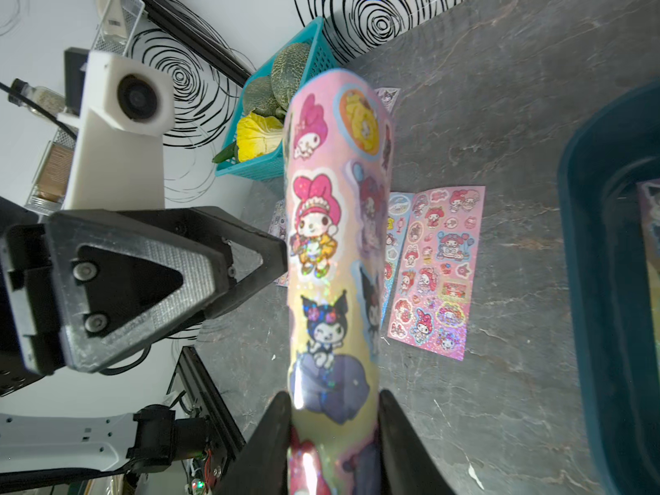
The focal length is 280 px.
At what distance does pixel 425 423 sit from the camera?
0.27 m

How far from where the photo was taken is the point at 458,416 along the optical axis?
0.820 feet

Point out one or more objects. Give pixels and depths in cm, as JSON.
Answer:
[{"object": "pink sticker sheet", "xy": [331, 214], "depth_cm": 8.3}]

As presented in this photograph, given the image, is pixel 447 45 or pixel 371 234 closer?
pixel 371 234

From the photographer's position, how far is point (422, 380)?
0.931 ft

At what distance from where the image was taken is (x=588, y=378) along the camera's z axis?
15.6 cm

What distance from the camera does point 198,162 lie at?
2.514ft

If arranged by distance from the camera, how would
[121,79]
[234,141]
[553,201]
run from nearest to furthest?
[121,79] < [553,201] < [234,141]

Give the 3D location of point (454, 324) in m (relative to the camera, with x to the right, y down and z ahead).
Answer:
(0.124, 0.071, 0.274)

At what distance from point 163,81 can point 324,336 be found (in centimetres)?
15.6

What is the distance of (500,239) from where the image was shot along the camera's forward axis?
26.7 cm

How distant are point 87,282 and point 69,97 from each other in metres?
0.10

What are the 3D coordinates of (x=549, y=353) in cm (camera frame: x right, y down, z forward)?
(17.3, 7.8, 21.6)

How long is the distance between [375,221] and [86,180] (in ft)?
0.49

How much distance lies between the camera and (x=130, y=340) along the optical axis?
0.12 metres

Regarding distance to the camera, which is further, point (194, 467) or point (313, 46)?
point (194, 467)

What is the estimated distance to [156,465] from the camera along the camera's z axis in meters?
0.47

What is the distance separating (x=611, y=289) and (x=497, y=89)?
9.08 inches
